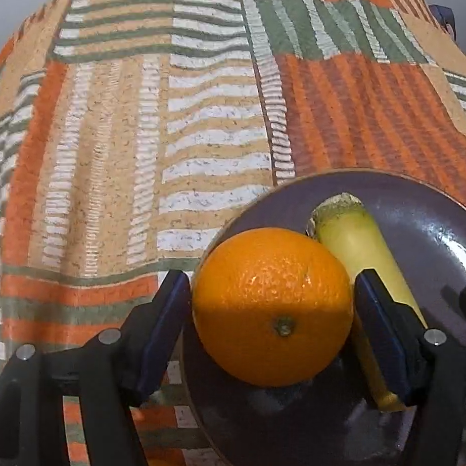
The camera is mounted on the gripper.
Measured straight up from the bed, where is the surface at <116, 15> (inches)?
1.6 inches

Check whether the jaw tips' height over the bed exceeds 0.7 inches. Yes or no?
yes

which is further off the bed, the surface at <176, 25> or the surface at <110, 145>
the surface at <176, 25>

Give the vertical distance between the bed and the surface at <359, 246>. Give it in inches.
1.1 inches

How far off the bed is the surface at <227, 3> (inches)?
0.8 inches

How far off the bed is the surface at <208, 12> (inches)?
0.8 inches

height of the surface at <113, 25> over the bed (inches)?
1.4 inches

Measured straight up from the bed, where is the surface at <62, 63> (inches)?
1.2 inches

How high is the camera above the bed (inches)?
6.3 inches

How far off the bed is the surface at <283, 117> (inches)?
0.0 inches

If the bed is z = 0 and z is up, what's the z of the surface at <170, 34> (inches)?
0.8 inches

